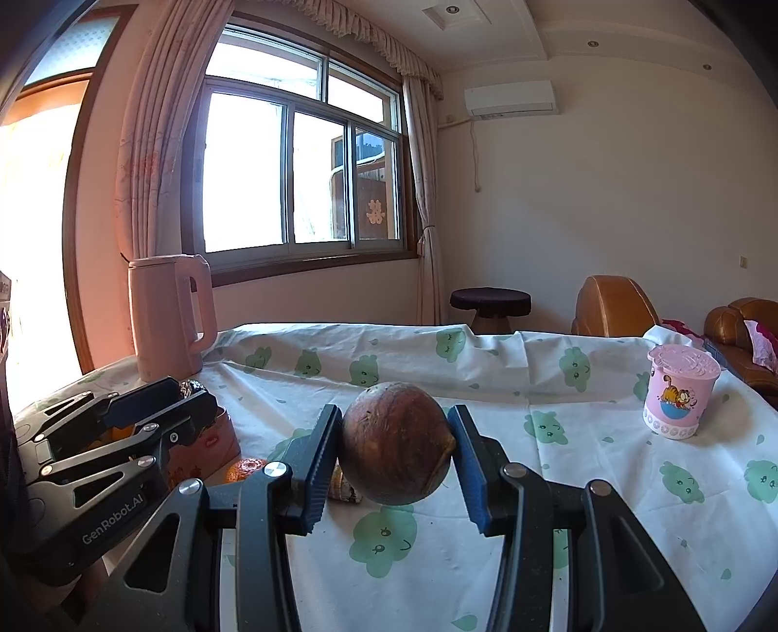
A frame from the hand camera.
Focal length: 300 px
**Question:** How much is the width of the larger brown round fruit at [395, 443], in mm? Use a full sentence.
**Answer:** Width-wise, the larger brown round fruit at [395, 443] comes in at 39 mm.

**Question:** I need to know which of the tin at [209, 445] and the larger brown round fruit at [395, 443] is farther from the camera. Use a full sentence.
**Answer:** Measured from the camera, the farther of the tin at [209, 445] and the larger brown round fruit at [395, 443] is the tin.

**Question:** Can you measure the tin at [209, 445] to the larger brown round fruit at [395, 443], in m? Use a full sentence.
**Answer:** The tin at [209, 445] and the larger brown round fruit at [395, 443] are 0.225 m apart.

